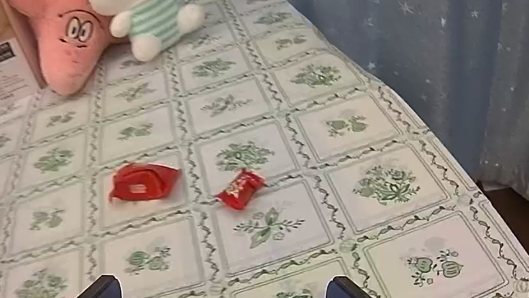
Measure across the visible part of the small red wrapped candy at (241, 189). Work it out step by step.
Real size ~ 3.8 cm
Edge pixels: (226, 206), (256, 174)
Apparent size = sqrt((256 - 226)**2 + (206 - 174)**2) = 44 px
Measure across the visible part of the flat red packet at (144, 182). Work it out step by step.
Real size ~ 6.1 cm
Edge pixels: (111, 182), (176, 182)
Apparent size = 176 - 111 = 65 px
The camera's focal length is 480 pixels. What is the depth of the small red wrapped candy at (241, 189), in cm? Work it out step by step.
Distance = focal length * real size / apparent size = 480 * 3.8 / 44 = 41.5 cm
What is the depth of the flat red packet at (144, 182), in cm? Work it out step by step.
Distance = focal length * real size / apparent size = 480 * 6.1 / 65 = 45.0 cm
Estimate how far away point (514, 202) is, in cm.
117.6
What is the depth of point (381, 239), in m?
0.34
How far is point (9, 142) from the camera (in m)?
0.58
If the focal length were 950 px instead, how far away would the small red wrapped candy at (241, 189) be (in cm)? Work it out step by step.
Distance = focal length * real size / apparent size = 950 * 3.8 / 44 = 82.0 cm
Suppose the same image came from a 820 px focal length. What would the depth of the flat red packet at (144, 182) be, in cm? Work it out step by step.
Distance = focal length * real size / apparent size = 820 * 6.1 / 65 = 77.0 cm
